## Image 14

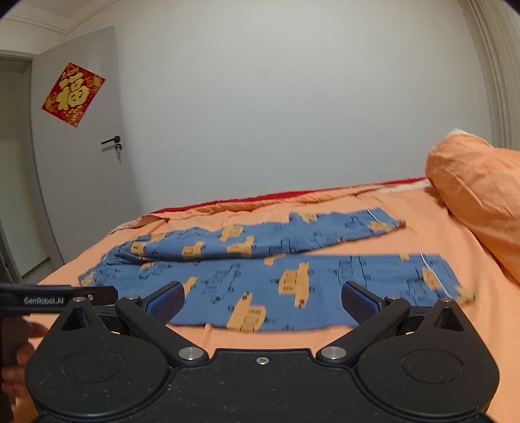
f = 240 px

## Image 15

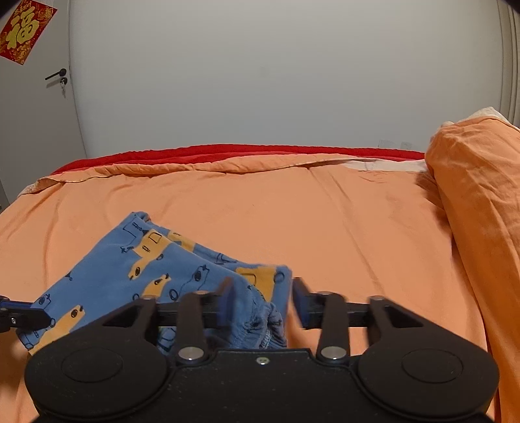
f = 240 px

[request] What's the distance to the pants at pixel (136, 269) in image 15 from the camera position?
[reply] It's roughly 20.6 centimetres from the lens.
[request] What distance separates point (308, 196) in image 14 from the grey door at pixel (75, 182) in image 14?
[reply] It's about 170.9 centimetres.
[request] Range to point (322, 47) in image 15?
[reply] 102.2 centimetres from the camera.
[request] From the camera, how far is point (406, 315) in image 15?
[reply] About 7.7 centimetres from the camera.
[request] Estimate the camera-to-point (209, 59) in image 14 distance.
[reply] 134.5 centimetres or so.
